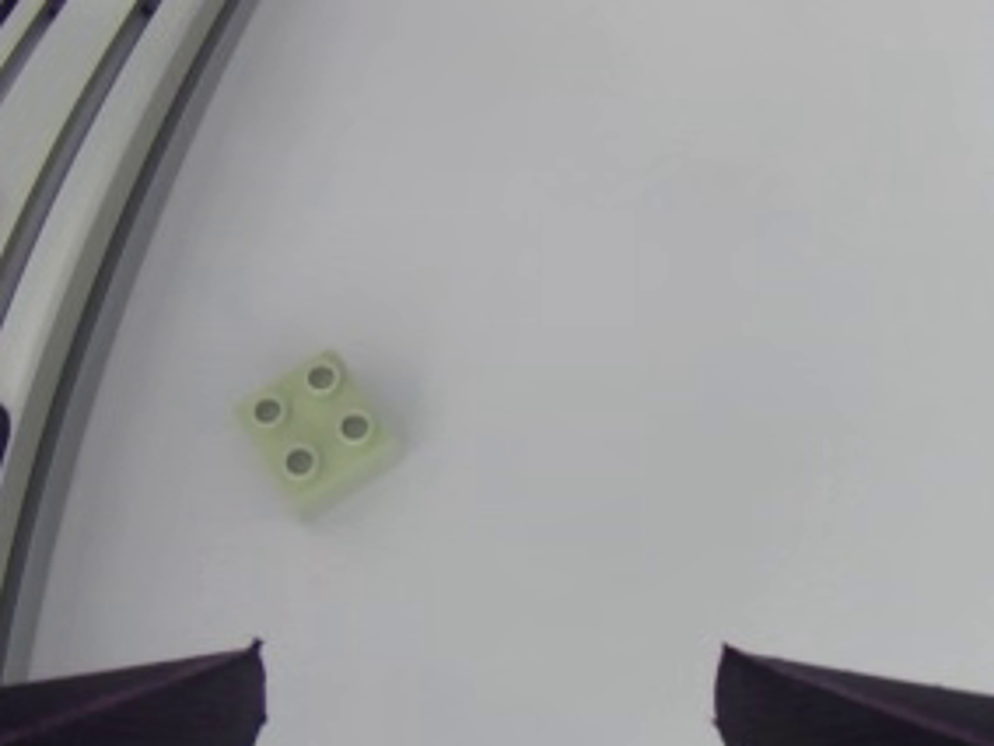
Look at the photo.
Compute the depth of the tabletop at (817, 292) in camera coordinates. Answer in a sentence. The estimated depth of the tabletop from the camera is 24.7 cm.
How wide must the gripper open to fit around the loose brick? Tell me briefly. In reality, the loose brick is 3.0 cm wide.
